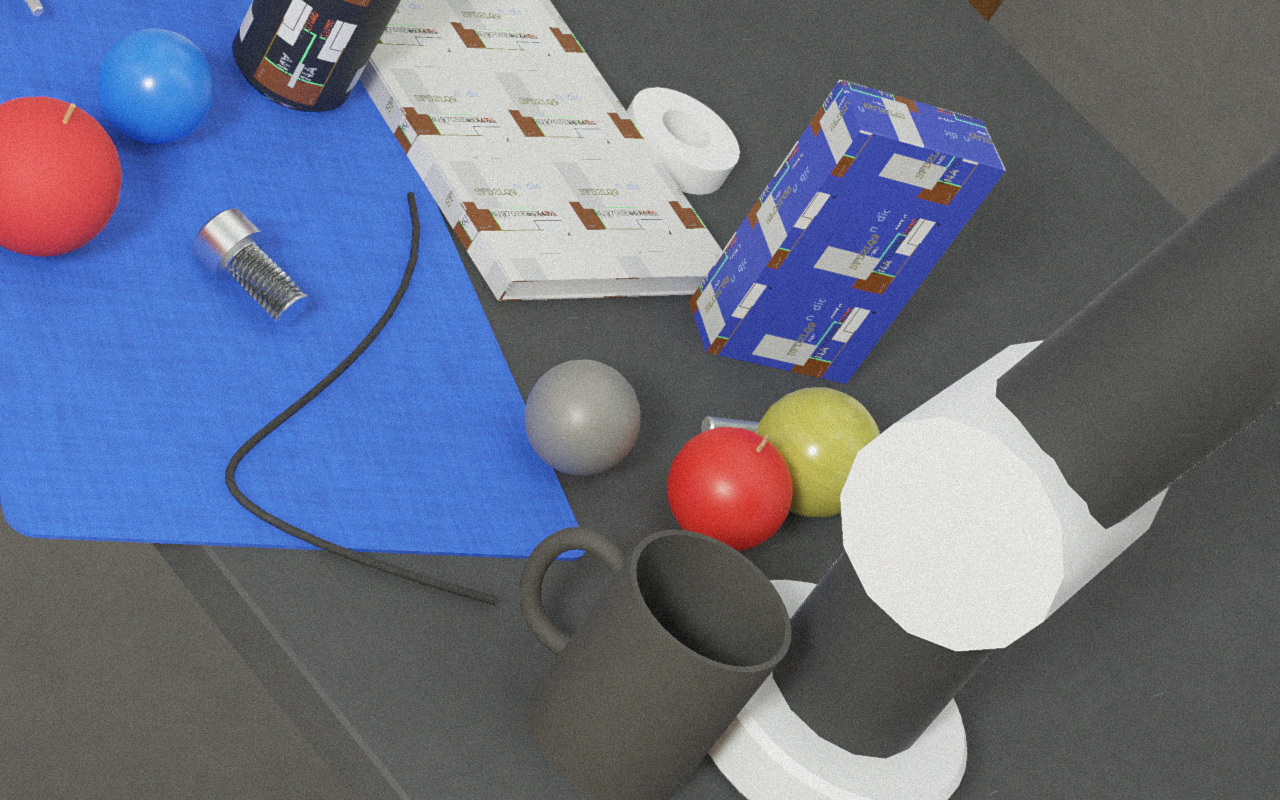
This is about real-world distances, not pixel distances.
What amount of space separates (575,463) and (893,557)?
0.205 metres

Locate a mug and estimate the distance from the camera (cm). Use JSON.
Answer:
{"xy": [639, 678], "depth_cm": 116.6}

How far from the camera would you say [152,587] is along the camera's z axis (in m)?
2.153

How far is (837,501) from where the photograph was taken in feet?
4.565

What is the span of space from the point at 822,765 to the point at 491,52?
0.512 meters

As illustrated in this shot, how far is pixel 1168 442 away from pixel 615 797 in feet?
0.944

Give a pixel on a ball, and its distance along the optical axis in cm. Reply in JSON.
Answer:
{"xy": [155, 86], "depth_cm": 133.7}

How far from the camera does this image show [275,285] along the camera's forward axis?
1.310 metres

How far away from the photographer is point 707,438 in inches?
53.12

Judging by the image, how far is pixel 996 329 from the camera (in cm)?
165.0

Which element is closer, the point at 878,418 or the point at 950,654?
the point at 950,654

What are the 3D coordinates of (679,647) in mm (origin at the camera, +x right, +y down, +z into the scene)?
(16, 103, 1150)

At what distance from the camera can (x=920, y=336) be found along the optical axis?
5.261ft

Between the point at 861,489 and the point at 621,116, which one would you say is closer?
the point at 861,489

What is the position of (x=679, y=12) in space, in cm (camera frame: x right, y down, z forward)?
(2.5, -24.4, 173.6)

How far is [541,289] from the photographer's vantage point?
1.442 metres

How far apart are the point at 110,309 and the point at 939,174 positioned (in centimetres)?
43.4

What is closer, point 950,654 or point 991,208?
point 950,654

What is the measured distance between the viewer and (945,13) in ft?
6.285
